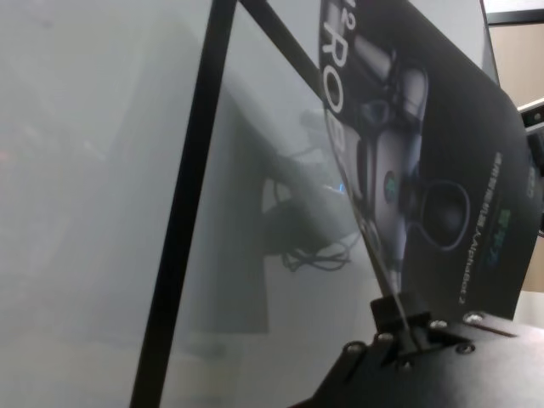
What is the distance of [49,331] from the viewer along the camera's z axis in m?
0.107

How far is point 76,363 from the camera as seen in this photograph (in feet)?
0.373

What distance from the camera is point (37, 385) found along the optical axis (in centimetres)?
10.6

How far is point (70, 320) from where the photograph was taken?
11.2 centimetres

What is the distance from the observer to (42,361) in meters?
0.106
